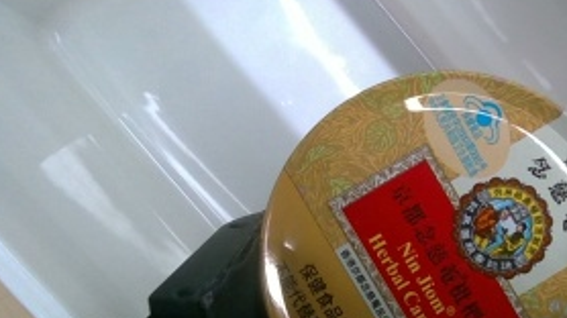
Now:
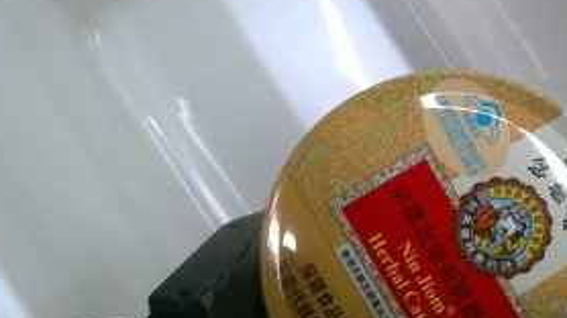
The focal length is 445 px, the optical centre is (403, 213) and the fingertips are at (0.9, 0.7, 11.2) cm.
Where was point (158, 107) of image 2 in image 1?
[129, 103]
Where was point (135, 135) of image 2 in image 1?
[114, 133]
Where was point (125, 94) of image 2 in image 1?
[95, 94]
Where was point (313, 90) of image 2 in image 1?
[280, 78]
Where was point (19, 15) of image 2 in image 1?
out of view
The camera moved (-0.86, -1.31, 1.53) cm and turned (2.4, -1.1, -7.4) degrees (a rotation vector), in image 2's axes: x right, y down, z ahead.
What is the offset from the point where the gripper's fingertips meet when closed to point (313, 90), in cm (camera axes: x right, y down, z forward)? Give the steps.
Match in image 1: (280, 78)
Lens distortion: small
With the camera's turn undone = (280, 78) rotated by (-2.4, 1.1, 7.4) degrees = (307, 85)
Disparity in x = 307 - 313 = -6 px, too small to triangulate
Estimated depth: about 22.9 cm
Right of the camera = (x - centre x) * depth / focal length = (313 - 403) * 22.9 / 445 = -4.6 cm
Down from the camera = (y - centre y) * depth / focal length = (90 - 213) * 22.9 / 445 = -6.3 cm
Offset = (right, down, depth) - fingertips = (-4.6, -6.3, 22.9) - (0.9, 0.7, 11.2) = (-5.5, -7.0, 11.7) cm
Between the fingers? no
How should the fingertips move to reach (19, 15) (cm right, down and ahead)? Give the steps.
Match in image 1: out of view, so can't triangulate
Estimated depth: about 18.7 cm
Right of the camera: about -16.3 cm
Down from the camera: about -8.4 cm
Offset = (right, down, depth) - fingertips = (-16.3, -8.4, 18.7) - (0.9, 0.7, 11.2) = (-17.2, -9.1, 7.5) cm
Between the fingers? no
